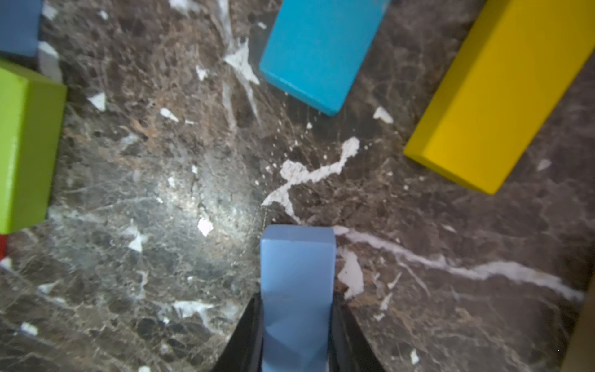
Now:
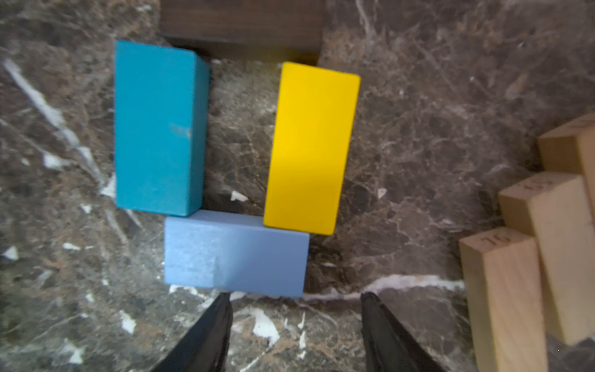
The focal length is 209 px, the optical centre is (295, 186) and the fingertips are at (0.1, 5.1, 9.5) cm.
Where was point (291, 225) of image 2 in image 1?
[452, 167]
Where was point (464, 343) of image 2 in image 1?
[553, 358]
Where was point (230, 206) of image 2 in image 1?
[366, 125]
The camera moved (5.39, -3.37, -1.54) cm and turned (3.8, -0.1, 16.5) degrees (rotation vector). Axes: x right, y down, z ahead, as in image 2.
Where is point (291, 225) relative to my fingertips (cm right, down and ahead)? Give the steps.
Match in image 1: (452, 167)
Lens distortion: small
Without the rotation = (452, 167) rotated by (-3.8, 0.1, -16.5) degrees = (441, 137)
Shift in x = 441 - 291 = 150 px
Pixels from centre = 441 - 295 = 146 px
Depth = (focal length × move right - pixels from centre × move ahead) / shift = (209 × 5.39 - 146 × (-1.54)) / 150 = (1126.51 - (-224.84)) / 150 = 1351.35 / 150 = 9.0 cm
Right of the camera = (x - centre x) × depth / focal length = (291 - 295) × 9.0 / 209 = -0.2 cm
Down from the camera = (y - centre y) × depth / focal length = (225 - 186) × 9.0 / 209 = 1.7 cm
Offset = (right, down, depth) - fingertips = (-0.2, 1.7, 9.0) - (0.1, 5.1, 9.5) = (-0.3, -3.4, -0.5) cm
Would closing now pinch that exact spot? no
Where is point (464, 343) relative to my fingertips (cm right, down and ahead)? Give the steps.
Match in image 1: (553, 358)
Lens distortion: small
Without the rotation = (553, 358) rotated by (-3.8, 0.1, -16.5) degrees = (608, 296)
Shift in x = 608 - 464 = 144 px
Pixels from centre = 608 - 295 = 313 px
Depth = (focal length × move right - pixels from centre × move ahead) / shift = (209 × 5.39 - 313 × (-1.54)) / 144 = (1126.51 - (-482.02)) / 144 = 1608.53 / 144 = 11.2 cm
Right of the camera ≈ 9.1 cm
Down from the camera ≈ 7.9 cm
Offset = (right, down, depth) - fingertips = (9.1, 7.9, 11.2) - (0.1, 5.1, 9.5) = (9.0, 2.8, 1.7) cm
Would closing now pinch that exact spot? no
